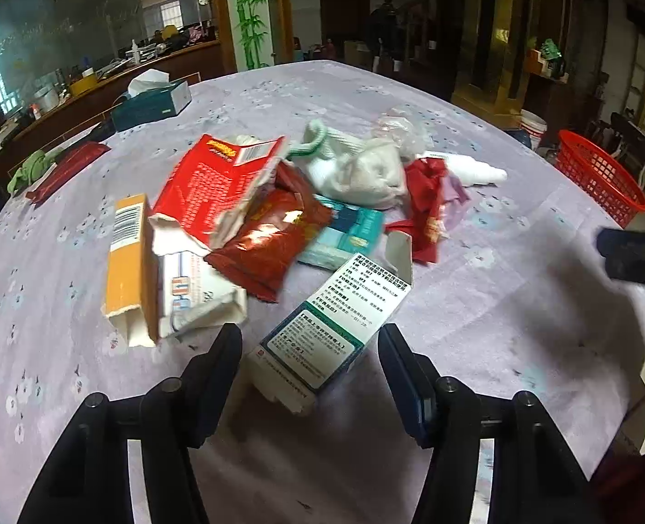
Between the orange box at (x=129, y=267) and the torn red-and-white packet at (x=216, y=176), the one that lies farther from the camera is the torn red-and-white packet.
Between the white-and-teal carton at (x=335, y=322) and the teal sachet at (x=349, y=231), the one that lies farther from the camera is the teal sachet.
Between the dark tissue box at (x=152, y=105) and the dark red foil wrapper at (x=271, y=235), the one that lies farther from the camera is the dark tissue box.
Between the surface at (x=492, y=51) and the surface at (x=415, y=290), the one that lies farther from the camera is the surface at (x=492, y=51).
